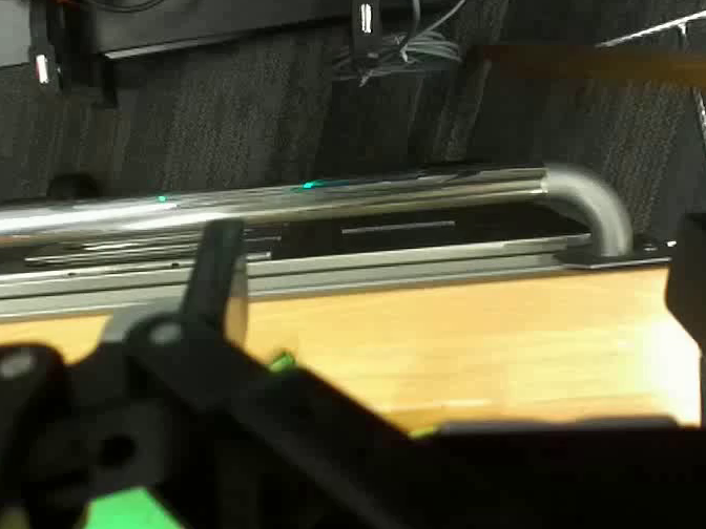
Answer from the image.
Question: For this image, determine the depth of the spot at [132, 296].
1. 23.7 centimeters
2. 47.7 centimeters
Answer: 2.

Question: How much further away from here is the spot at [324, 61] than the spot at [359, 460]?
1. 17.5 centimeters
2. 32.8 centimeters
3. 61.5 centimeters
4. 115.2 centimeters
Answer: 4.

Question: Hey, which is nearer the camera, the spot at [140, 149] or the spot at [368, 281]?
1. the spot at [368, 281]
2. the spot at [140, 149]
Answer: 1.

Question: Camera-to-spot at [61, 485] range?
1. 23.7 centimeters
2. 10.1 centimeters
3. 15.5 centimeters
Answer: 2.

